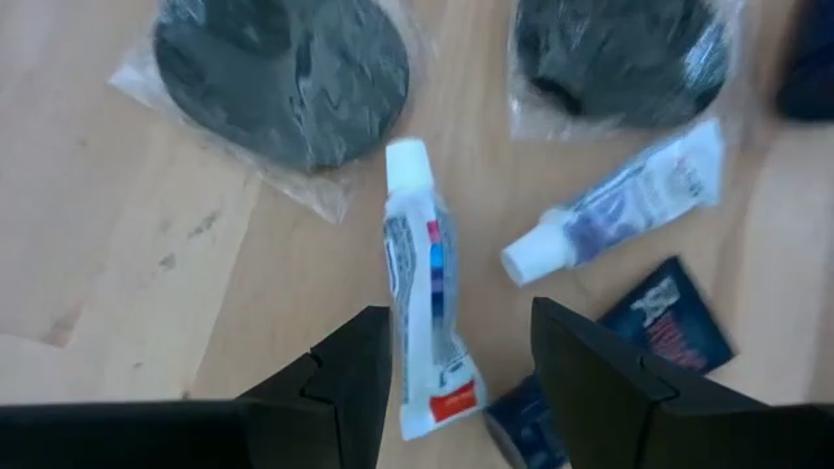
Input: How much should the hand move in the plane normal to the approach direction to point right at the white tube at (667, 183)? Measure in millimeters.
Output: Move 83 mm right and 21 mm up.
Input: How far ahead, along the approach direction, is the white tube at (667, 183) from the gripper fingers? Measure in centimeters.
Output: About 6 cm along the axis.
